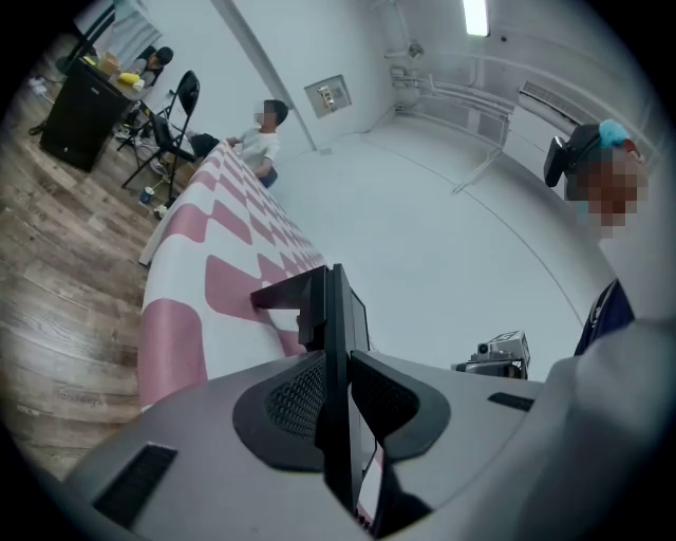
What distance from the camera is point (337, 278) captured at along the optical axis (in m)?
0.123

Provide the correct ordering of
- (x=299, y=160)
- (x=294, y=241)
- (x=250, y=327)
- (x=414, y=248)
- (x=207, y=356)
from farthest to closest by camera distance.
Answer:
(x=299, y=160) > (x=414, y=248) > (x=294, y=241) > (x=250, y=327) > (x=207, y=356)

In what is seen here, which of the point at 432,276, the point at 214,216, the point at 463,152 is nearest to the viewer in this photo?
the point at 214,216

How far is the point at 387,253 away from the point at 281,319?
1031 mm

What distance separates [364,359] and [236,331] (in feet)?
0.358

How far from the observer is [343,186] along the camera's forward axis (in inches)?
60.42

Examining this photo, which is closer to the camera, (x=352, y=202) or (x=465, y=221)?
(x=465, y=221)

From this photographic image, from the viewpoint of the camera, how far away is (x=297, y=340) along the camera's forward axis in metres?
0.202

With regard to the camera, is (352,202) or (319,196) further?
(319,196)

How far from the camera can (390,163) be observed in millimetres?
1476

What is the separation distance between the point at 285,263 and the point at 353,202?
125.1 cm

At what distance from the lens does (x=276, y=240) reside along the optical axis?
0.390 metres

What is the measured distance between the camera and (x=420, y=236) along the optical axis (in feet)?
3.522

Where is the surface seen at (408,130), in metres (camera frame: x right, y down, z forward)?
(0.985, -1.947, 1.662)

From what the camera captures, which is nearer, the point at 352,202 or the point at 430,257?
the point at 430,257

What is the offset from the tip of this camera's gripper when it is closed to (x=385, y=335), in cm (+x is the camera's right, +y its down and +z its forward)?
(28.6, 33.5, 80.1)

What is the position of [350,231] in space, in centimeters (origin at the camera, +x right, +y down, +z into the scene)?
(11.1, -32.7, 128.4)

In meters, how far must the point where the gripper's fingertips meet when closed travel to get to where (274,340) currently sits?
0.093

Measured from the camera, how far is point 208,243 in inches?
5.76

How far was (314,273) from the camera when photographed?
0.134m

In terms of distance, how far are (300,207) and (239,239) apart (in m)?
1.548

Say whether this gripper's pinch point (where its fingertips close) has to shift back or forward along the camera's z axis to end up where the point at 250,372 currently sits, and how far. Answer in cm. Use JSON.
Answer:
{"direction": "back", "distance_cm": 3.5}

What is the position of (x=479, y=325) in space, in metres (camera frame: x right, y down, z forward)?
(0.847, 0.324, 0.738)

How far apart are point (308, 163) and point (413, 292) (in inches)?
83.39

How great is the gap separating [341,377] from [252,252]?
0.222m

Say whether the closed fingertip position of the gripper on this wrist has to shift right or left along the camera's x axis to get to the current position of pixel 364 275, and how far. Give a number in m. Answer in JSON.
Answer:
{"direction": "right", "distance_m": 0.190}

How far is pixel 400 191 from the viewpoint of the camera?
50.54 inches
